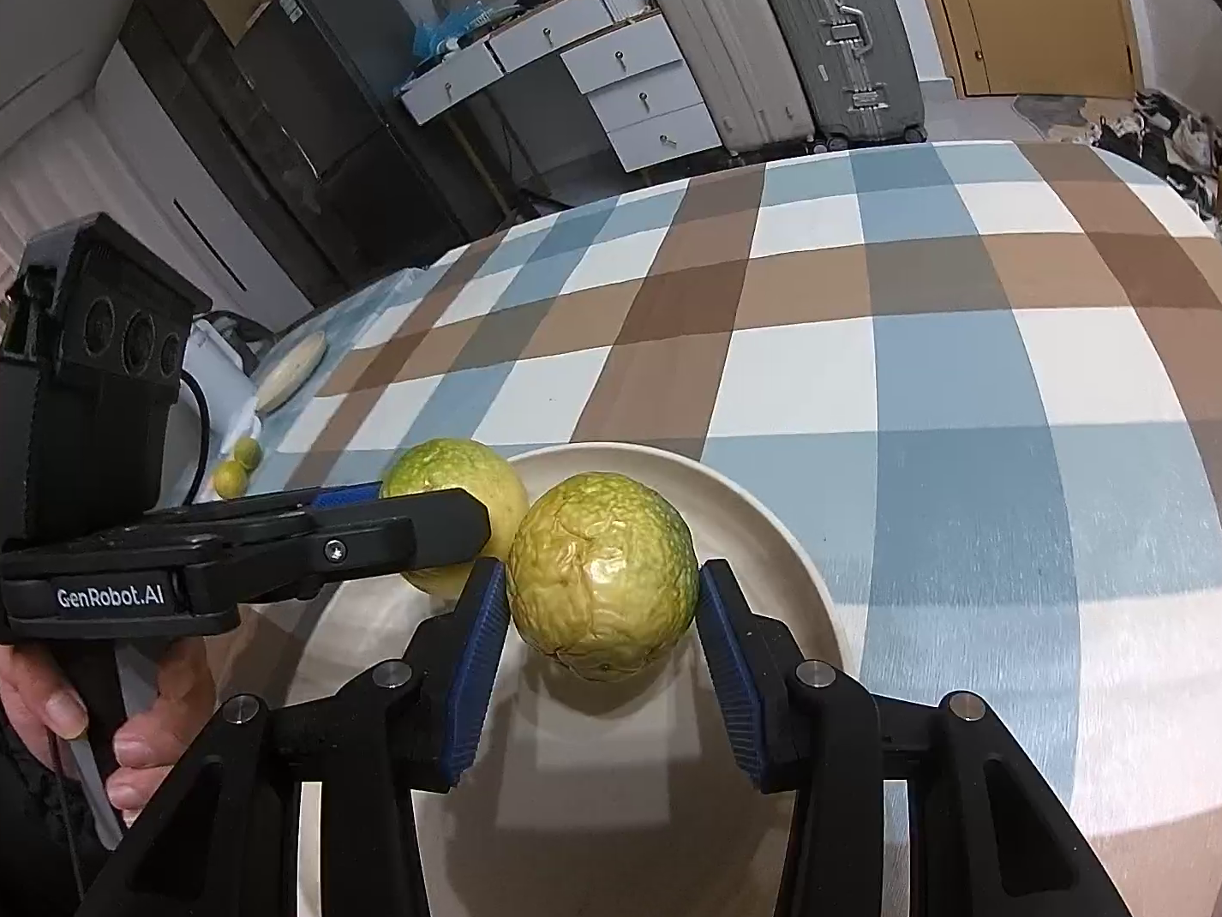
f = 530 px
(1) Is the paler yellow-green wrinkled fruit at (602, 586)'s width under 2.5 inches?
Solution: Yes.
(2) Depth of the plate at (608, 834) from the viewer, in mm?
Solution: 118 millimeters.
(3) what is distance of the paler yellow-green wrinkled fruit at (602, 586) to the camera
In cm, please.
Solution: 10.7 centimeters.
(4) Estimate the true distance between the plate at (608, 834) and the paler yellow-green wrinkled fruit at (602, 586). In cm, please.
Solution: 8.0 centimeters.
